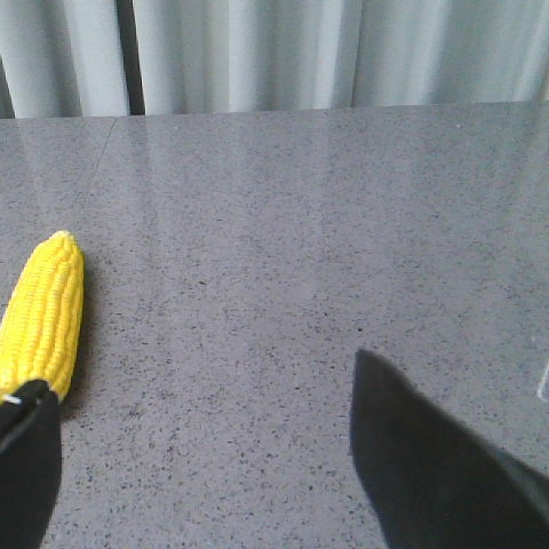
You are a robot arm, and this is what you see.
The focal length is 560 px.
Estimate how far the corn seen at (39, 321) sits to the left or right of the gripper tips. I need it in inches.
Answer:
I'd say 4.1 inches left.
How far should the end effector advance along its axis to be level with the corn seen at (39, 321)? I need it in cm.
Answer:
About 21.8 centimeters.
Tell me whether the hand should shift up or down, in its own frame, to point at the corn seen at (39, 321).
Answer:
Move the gripper down.
